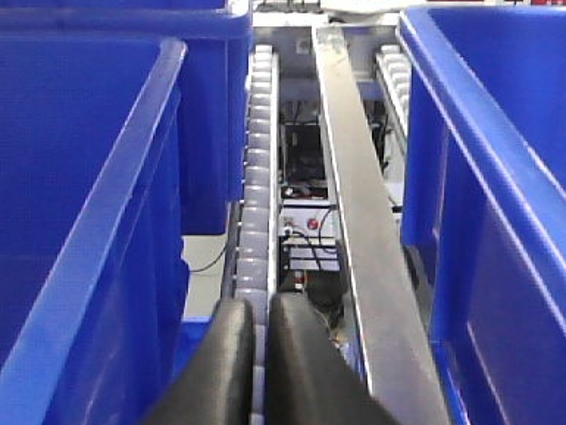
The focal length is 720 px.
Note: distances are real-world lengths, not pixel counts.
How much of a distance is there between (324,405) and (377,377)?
296 millimetres

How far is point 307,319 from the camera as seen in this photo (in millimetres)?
112

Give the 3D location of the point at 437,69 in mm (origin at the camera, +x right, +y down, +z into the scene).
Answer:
(76, -70, 356)

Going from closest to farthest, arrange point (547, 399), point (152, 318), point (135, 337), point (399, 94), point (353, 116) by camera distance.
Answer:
1. point (547, 399)
2. point (135, 337)
3. point (152, 318)
4. point (353, 116)
5. point (399, 94)

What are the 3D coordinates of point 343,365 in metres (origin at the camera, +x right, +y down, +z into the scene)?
(0.008, 0.020, 0.099)

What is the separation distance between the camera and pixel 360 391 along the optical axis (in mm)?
91

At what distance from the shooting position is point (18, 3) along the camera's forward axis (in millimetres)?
842

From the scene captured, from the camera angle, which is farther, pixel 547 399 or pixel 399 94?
pixel 399 94

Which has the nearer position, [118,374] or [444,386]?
[118,374]

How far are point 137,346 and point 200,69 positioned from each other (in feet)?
0.67

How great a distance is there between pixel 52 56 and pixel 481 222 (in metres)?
0.26

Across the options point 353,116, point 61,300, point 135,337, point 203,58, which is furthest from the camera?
point 353,116

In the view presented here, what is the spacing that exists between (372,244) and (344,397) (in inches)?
15.53

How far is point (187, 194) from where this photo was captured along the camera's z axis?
1.652 ft

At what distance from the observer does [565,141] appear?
0.48 metres

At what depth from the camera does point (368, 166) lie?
58.4 cm

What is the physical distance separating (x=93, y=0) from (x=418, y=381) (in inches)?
25.74

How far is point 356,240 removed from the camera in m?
0.49

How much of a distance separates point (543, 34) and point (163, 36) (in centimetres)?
23.4

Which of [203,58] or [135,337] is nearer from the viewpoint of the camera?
[135,337]

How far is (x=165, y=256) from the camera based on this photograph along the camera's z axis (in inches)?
15.70

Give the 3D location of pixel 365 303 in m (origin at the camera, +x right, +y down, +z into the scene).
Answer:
(0.048, 0.053, 0.430)

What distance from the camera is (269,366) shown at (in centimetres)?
10.4
